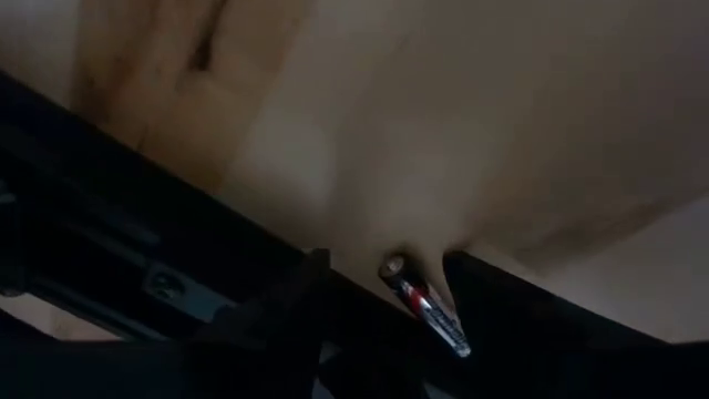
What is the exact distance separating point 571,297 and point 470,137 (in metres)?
0.067

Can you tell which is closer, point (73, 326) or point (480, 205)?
point (480, 205)

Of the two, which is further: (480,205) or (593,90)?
(480,205)

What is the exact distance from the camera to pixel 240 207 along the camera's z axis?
0.110 metres

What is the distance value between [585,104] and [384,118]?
42 mm

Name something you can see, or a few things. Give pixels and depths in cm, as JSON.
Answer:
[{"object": "small red-banded battery", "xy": [427, 319], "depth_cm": 11.1}]

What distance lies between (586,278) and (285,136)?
0.095 m

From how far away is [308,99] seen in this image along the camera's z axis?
0.274 feet

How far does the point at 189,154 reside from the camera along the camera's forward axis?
100 millimetres

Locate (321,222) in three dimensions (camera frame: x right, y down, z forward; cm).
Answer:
(-1.1, 0.6, 10.8)

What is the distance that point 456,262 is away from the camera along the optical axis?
0.330ft

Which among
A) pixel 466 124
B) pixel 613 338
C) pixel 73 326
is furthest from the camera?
pixel 73 326

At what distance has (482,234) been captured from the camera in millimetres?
101

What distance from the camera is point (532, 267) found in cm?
10.6

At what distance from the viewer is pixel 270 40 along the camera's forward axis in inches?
2.99

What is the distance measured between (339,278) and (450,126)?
0.204ft

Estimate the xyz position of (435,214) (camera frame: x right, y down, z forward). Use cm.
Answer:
(2.2, 0.3, 9.9)

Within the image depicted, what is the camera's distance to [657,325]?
0.369 feet
